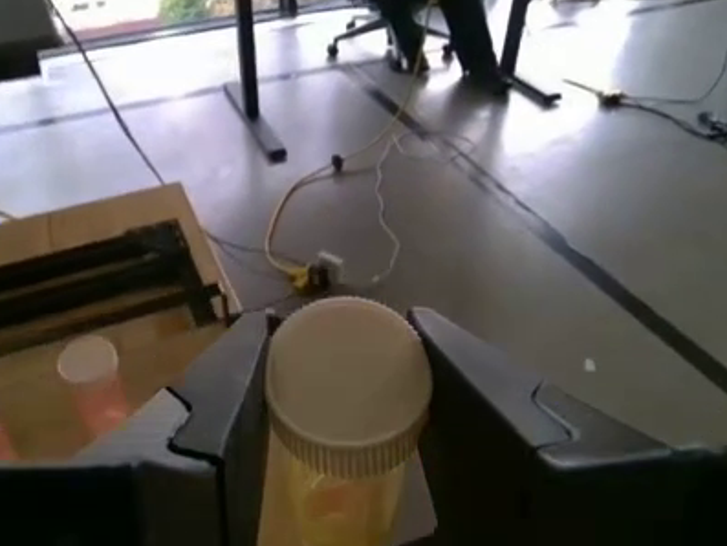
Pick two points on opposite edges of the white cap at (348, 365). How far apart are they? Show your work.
True size ~ 2.7 cm
Opposite edges: (348, 297), (348, 477)
Apparent size = 477 - 297 = 180 px
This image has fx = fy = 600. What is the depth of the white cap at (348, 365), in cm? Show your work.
Distance from the camera = focal length * true size / apparent size = 600 * 2.7 / 180 = 9.0 cm
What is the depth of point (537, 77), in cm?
291.6
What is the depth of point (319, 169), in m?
2.359
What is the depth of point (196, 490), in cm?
4.8
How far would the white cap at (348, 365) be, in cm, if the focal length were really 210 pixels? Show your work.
Distance from the camera = focal length * true size / apparent size = 210 * 2.7 / 180 = 3.1 cm
